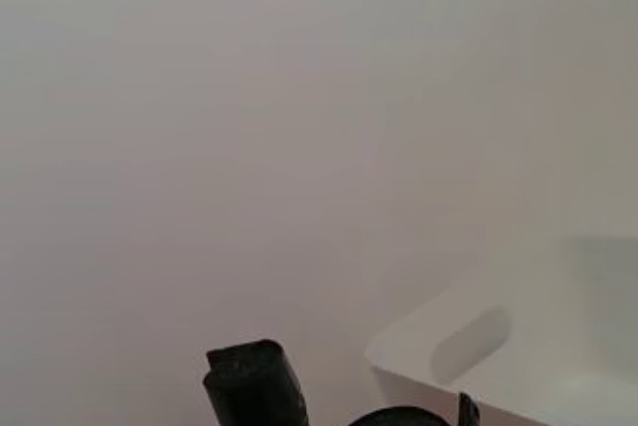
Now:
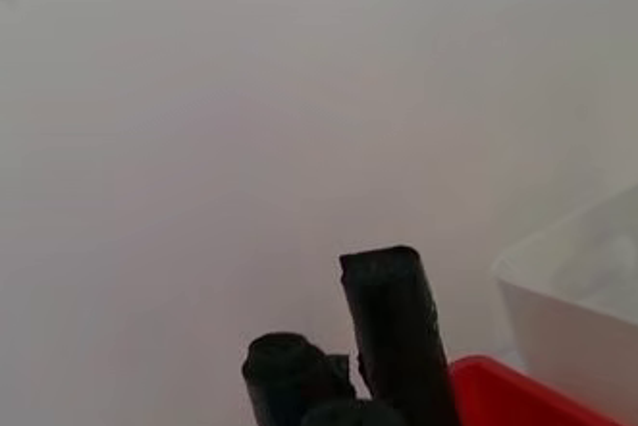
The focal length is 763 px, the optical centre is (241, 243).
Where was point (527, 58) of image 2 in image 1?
[393, 138]
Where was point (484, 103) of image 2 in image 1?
[354, 183]
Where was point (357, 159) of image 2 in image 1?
[228, 245]
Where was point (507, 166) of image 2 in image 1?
[382, 245]
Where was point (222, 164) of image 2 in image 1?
[85, 259]
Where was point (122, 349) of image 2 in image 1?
out of view
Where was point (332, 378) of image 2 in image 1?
out of view
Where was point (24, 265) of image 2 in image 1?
out of view
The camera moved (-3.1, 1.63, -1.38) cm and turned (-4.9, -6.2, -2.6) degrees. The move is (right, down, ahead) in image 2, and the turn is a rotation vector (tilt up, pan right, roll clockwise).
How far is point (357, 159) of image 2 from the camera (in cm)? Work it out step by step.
Match in image 1: (228, 245)
Lens distortion: small
Without the rotation = (228, 245) rotated by (4.9, 6.2, 2.6) degrees = (312, 181)
Shift in x = 312 − 357 = -45 px
Pixels from centre = 312 − 241 = 71 px
Depth = (focal length × move right − pixels from centre × move ahead) ÷ shift = (763 × (-3.1) − 71 × (-1.38)) ÷ (-45) = (-2365.3 − (-97.98)) ÷ (-45) = -2267.32 ÷ (-45) = 50.4 cm
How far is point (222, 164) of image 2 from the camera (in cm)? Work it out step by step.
Match in image 1: (85, 259)
Lens distortion: small
Without the rotation = (85, 259) rotated by (4.9, 6.2, 2.6) degrees = (170, 189)
Shift in x = 170 − 222 = -52 px
Pixels from centre = 170 − 241 = -71 px
Depth = (focal length × move right − pixels from centre × move ahead) ÷ shift = (763 × (-3.1) − (-71) × (-1.38)) ÷ (-52) = (-2365.3 − 97.98) ÷ (-52) = -2463.28 ÷ (-52) = 47.4 cm
